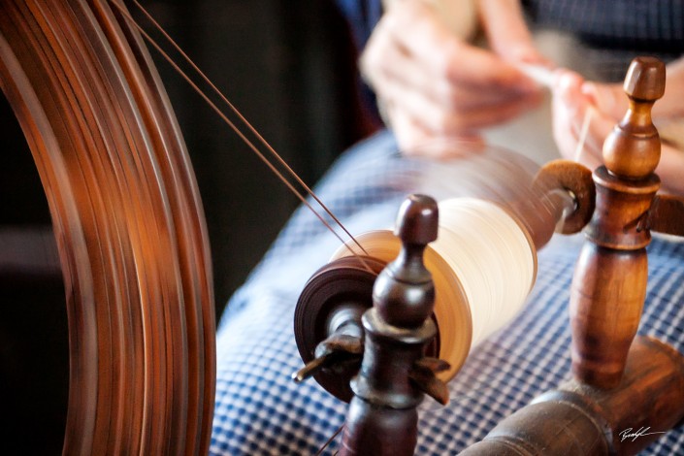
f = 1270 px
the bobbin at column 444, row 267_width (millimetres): 78
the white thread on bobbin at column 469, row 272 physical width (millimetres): 64
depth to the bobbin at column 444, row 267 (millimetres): 553
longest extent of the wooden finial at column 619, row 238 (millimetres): 157
